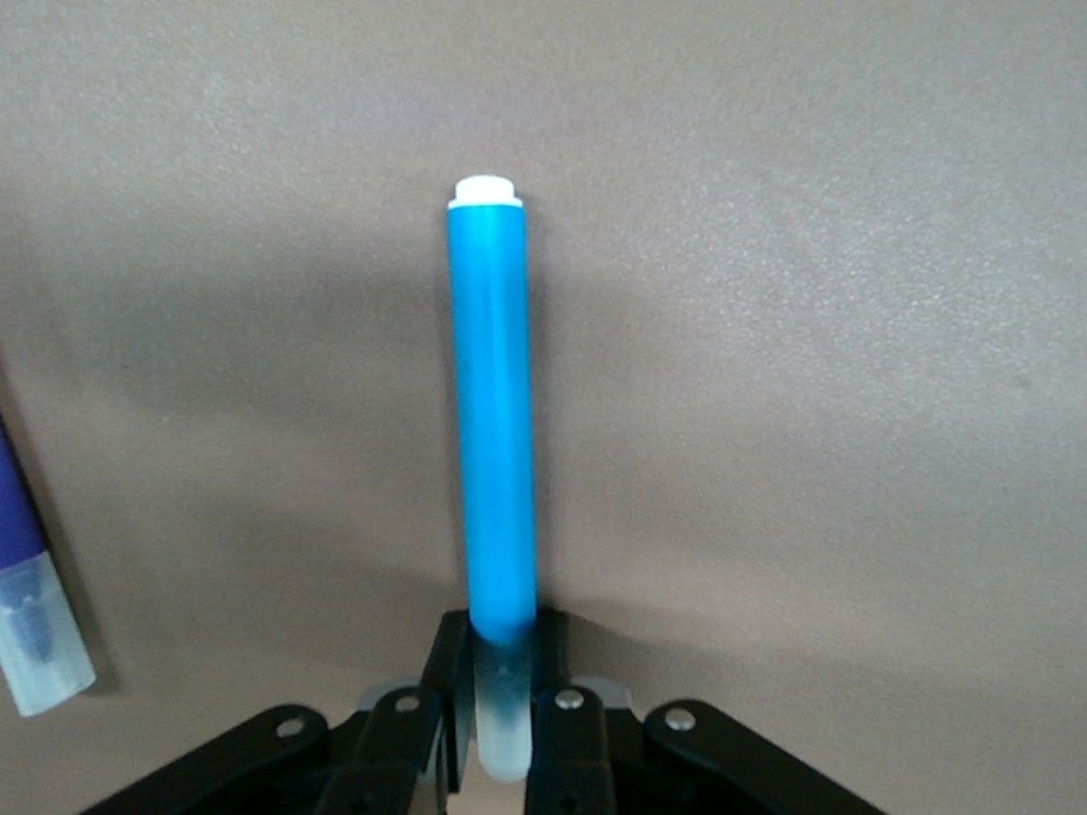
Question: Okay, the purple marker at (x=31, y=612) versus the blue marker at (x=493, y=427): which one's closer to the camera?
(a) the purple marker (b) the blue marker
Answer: b

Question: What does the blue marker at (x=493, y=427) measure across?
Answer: 1.5 centimeters

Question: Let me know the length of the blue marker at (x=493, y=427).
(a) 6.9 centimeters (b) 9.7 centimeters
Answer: b

